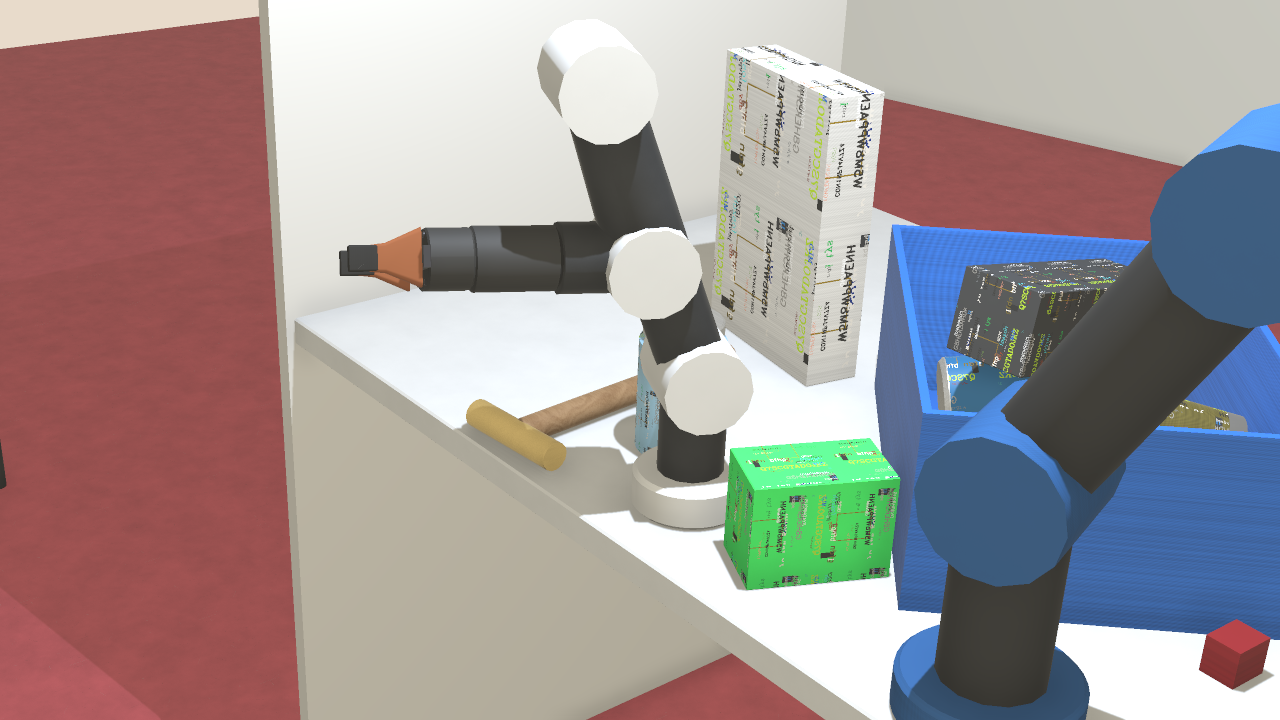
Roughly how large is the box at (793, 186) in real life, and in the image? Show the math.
Physical size: about 30.3 cm
Edges: (775, 363), (807, 58)
Apparent size = sqrt((807 - 775)^2 + (363 - 58)^2) = 307 px
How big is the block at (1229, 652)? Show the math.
Physical size: about 4.9 cm
Edges: (1206, 639), (1262, 670)
Apparent size = sqrt((1262 - 1206)^2 + (670 - 639)^2) = 64 px
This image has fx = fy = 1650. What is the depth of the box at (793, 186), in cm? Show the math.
Distance from the camera = focal length * physical size / apparent size = 1650 * 30.3 / 307 = 162.9 cm
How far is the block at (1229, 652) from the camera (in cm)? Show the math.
Distance from the camera = focal length * physical size / apparent size = 1650 * 4.9 / 64 = 126.3 cm
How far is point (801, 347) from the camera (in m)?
1.615
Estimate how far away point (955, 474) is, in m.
1.034
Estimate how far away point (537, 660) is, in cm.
214.7
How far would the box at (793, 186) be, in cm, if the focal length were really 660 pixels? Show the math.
Distance from the camera = focal length * physical size / apparent size = 660 * 30.3 / 307 = 65.1 cm
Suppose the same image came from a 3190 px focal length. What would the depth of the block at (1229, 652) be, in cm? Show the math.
Distance from the camera = focal length * physical size / apparent size = 3190 * 4.9 / 64 = 244.2 cm
